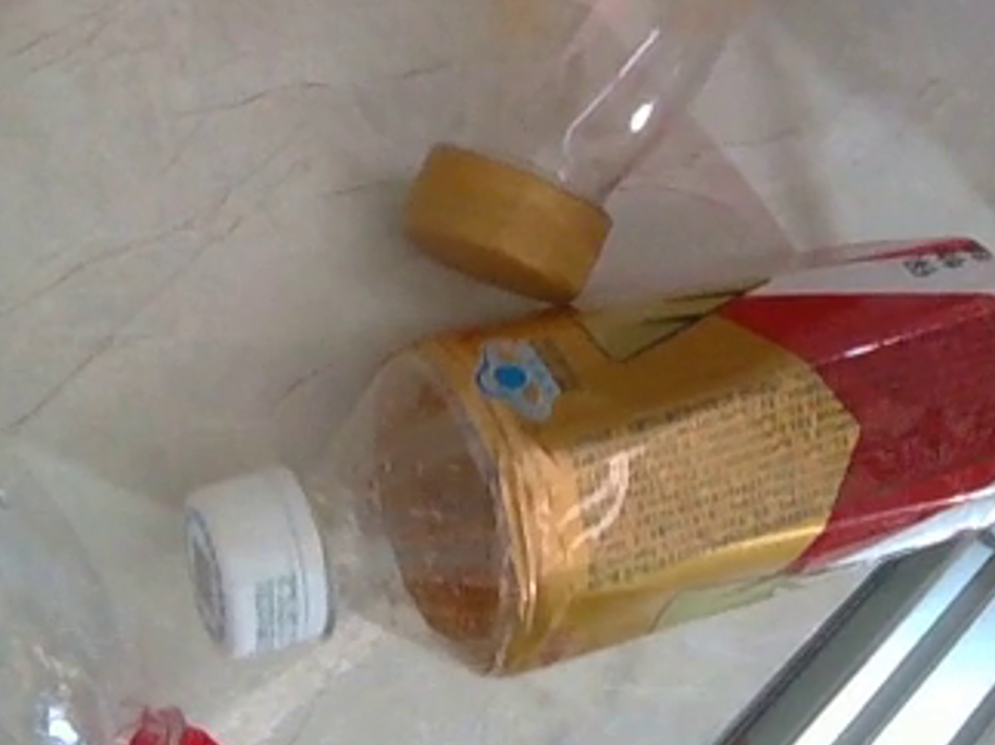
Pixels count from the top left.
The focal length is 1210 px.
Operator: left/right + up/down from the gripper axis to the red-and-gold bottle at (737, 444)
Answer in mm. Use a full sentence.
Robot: The in-plane displacement from the gripper axis to the red-and-gold bottle at (737, 444) amounts to 32 mm to the right and 64 mm down.
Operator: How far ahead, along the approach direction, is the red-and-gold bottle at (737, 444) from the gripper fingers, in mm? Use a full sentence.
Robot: Projected onto the approach axis, the distance from the fingertips to the red-and-gold bottle at (737, 444) comes to 115 mm.
